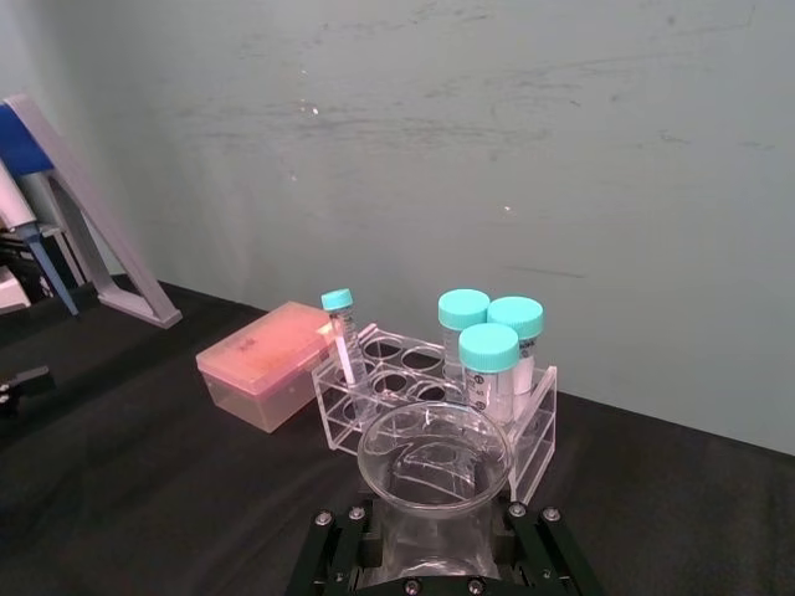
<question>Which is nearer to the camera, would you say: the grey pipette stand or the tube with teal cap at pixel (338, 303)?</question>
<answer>The tube with teal cap.</answer>
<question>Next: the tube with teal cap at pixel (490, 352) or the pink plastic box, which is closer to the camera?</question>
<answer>The tube with teal cap.</answer>
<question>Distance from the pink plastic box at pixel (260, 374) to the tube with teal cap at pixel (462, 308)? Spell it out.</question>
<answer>Eighteen centimetres.</answer>
